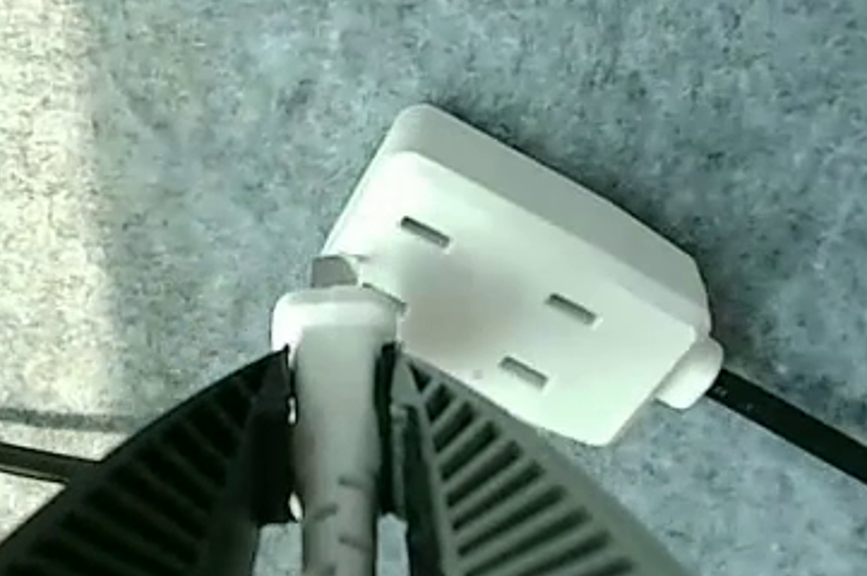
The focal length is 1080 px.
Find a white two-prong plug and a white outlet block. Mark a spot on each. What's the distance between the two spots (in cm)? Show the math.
White two-prong plug: at (335, 342), depth: about 13.3 cm
White outlet block: at (543, 284), depth: about 14.2 cm
Gap in the image plane: about 2.8 cm
Depth gap = 14.2 - 13.3 = 0.9 cm
Total distance = sqrt(gap in the image plane^2 + depth gap^2) = sqrt(2.8^2 + 0.9^2) = 2.9 cm
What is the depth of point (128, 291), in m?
0.179
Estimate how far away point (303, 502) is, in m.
0.124
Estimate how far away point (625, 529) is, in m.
0.096
